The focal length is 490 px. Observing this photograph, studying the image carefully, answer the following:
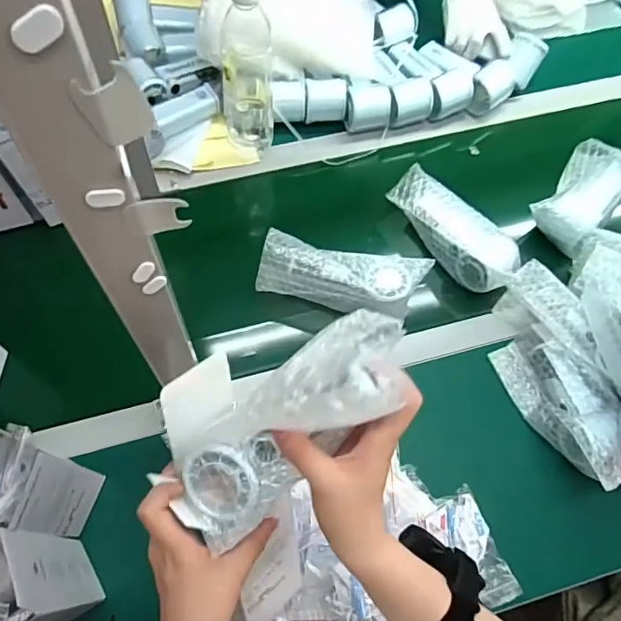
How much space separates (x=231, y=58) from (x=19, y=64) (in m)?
0.530

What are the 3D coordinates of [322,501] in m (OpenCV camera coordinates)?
(0.007, 0.118, 0.285)

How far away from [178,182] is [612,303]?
1.885 feet

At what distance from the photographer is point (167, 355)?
15.07 inches

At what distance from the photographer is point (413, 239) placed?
2.461 ft

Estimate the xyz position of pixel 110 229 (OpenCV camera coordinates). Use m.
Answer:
(-0.106, -0.040, 0.263)

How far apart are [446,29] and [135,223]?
76.2 centimetres

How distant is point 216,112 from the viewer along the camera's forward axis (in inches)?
30.40

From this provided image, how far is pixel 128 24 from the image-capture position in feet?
2.571

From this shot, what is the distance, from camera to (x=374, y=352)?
0.989 feet

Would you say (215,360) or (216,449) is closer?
(216,449)

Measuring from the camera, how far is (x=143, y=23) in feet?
2.593

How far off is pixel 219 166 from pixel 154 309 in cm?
46.3

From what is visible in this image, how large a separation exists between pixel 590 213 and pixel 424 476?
425 millimetres

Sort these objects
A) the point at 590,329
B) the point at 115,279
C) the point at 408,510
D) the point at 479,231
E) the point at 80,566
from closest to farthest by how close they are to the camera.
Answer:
1. the point at 115,279
2. the point at 80,566
3. the point at 408,510
4. the point at 590,329
5. the point at 479,231

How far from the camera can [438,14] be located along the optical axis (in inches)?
34.40

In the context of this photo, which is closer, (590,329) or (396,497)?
(396,497)

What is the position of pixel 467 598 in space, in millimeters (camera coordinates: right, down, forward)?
(110, 202, 318)

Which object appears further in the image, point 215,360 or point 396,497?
point 396,497

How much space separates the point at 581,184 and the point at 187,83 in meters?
0.578

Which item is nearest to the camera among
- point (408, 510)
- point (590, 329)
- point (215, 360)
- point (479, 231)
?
point (215, 360)

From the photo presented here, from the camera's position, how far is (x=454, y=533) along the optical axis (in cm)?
52.2

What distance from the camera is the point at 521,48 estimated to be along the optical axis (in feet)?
2.681
